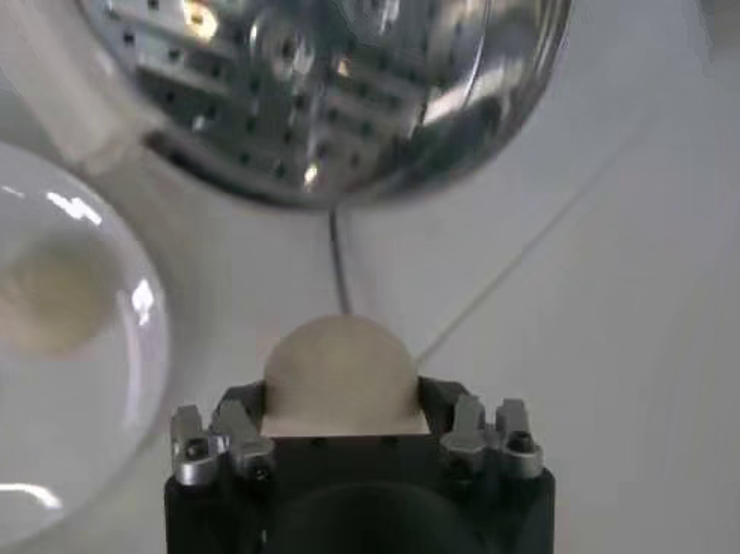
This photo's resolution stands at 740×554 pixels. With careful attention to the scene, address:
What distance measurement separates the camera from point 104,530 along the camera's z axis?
1.426ft

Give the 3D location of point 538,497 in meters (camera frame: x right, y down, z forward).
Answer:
(0.048, 0.063, 0.145)

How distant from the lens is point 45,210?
1.223ft

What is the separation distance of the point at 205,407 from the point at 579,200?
0.52 metres

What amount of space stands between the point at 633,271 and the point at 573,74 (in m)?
0.28

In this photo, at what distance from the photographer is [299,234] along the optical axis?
49.1 centimetres

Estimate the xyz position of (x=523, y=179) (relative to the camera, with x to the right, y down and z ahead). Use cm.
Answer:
(18.2, -11.6, 61.1)

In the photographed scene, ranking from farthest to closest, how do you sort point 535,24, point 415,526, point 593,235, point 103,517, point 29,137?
point 593,235
point 103,517
point 29,137
point 535,24
point 415,526

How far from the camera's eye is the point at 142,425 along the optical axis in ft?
1.42

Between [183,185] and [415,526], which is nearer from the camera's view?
[415,526]

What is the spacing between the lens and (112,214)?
393mm

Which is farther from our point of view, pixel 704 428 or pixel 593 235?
pixel 704 428

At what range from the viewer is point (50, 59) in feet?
0.71

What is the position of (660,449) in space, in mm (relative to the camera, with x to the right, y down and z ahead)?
(452, 269, 800)

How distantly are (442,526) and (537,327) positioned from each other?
55.7 centimetres

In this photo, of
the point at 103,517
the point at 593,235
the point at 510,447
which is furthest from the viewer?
the point at 593,235

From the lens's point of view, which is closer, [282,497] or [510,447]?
[282,497]

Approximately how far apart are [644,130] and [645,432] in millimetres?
444

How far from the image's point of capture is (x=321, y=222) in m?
0.50

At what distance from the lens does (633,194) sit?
69.8 centimetres

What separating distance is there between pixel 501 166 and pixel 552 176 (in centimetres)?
8.1

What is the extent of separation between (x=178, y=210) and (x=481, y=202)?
0.34 meters

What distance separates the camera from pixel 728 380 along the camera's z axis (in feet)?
2.80
